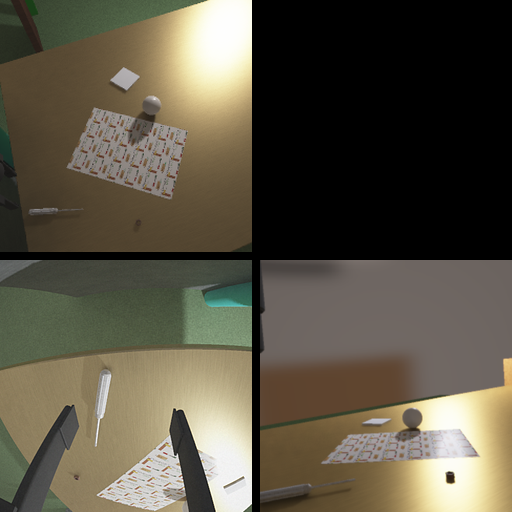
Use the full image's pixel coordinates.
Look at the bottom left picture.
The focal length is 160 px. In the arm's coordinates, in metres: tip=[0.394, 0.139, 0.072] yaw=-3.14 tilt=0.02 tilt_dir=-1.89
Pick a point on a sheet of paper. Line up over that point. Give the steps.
Sheet of paper: at (157, 479)
Where the gripper would land: (129, 370)
Error right in the picture ≈ 0.063 m
Error up in the picture ≈ -0.249 m
Picture right, in the arm's axes = (cos(yaw), sin(yaw)) = (cos(-3.14), sin(-3.14)) = (-1.000, -0.002)
Picture up, in the arm's axes = (-sin(yaw), cos(yaw)) = (0.002, -1.000)
Move = error right * picture right + error up * picture up = 0.063 * (-1.000, -0.002) + (-0.249) * (0.002, -1.000) = (-0.063, 0.249) m
Target = tip + move = (0.394, 0.139) + (-0.063, 0.249) = (0.331, 0.388) m
Length of the move = sqrt((-0.063)^2 + 0.249^2) = 0.257 m
Lined up before the move (within 0.02 m)? 0.257 >= 0.02, so no
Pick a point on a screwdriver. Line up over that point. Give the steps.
Screwdriver: at (102, 397)
Where the gripper would land: (129, 370)
Error right in the picture ≈ -0.035 m
Error up in the picture ≈ -0.034 m
Picture right, in the arm's axes = (cos(yaw), sin(yaw)) = (cos(-3.14), sin(-3.14)) = (-1.000, -0.002)
Picture up, in the arm's axes = (-sin(yaw), cos(yaw)) = (0.002, -1.000)
Move = error right * picture right + error up * picture up = -0.035 * (-1.000, -0.002) + (-0.034) * (0.002, -1.000) = (0.035, 0.034) m
Target = tip + move = (0.394, 0.139) + (0.035, 0.034) = (0.429, 0.173) m
Length of the move = sqrt(0.035^2 + 0.034^2) = 0.049 m
Lined up before the move (within 0.02 m)? 0.049 >= 0.02, so no
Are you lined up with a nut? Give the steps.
Nut: at (76, 477)
Where the gripper would land: (129, 370)
Error right in the picture ≈ -0.123 m
Error up in the picture ≈ -0.255 m
Picture right, in the arm's axes = (cos(yaw), sin(yaw)) = (cos(-3.14), sin(-3.14)) = (-1.000, -0.002)
Picture up, in the arm's axes = (-sin(yaw), cos(yaw)) = (0.002, -1.000)
Move = error right * picture right + error up * picture up = -0.123 * (-1.000, -0.002) + (-0.255) * (0.002, -1.000) = (0.122, 0.255) m
Target = tip + move = (0.394, 0.139) + (0.122, 0.255) = (0.516, 0.394) m
Length of the move = sqrt(0.122^2 + 0.255^2) = 0.283 m
Lined up (within 0.02 m)? 0.283 >= 0.02, so no
